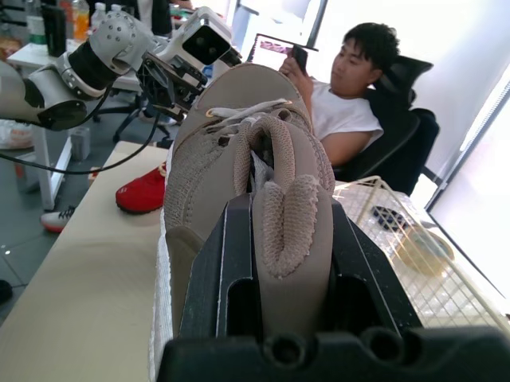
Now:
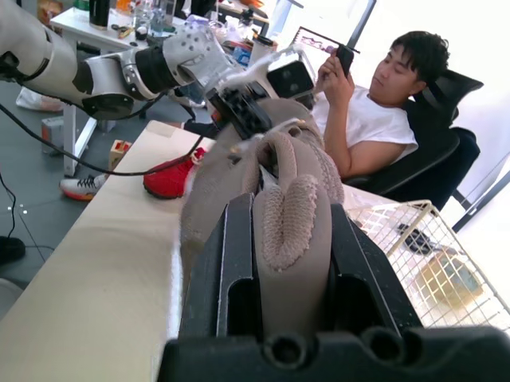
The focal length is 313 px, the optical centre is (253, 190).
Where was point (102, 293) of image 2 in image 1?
[84, 311]
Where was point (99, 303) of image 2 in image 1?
[82, 321]
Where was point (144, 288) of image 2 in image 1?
[126, 300]
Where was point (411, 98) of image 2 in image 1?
[371, 86]
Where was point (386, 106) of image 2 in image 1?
[348, 97]
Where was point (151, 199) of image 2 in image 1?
[125, 216]
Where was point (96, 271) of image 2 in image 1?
[76, 291]
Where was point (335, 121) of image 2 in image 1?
hidden
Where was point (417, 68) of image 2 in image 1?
[371, 58]
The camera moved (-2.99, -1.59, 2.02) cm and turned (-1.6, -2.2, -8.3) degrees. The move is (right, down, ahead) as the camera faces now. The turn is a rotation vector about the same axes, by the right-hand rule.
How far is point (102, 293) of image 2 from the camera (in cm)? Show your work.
Match in image 1: (84, 311)
Lens distortion: small
With the camera's turn undone = (84, 311) rotated by (1.6, 2.2, 8.3) degrees = (86, 275)
Disparity in y = 275 - 293 = -18 px
Pixels from centre = 275 - 190 = 85 px
Depth = (focal length * move down - pixels from centre * move ahead) / disparity = (313 * (-1.59) - 85 * 2.02) / (-18) = (-497.67 - 171.7) / (-18) = -669.37 / (-18) = 37.2 cm
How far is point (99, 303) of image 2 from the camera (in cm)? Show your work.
Match in image 1: (82, 321)
Lens distortion: small
With the camera's turn undone = (82, 321) rotated by (1.6, 2.2, 8.3) degrees = (83, 284)
Disparity in y = 284 - 303 = -19 px
Pixels from centre = 284 - 190 = 94 px
Depth = (focal length * move down - pixels from centre * move ahead) / disparity = (313 * (-1.59) - 94 * 2.02) / (-19) = (-497.67 - 189.88) / (-19) = -687.55 / (-19) = 36.2 cm
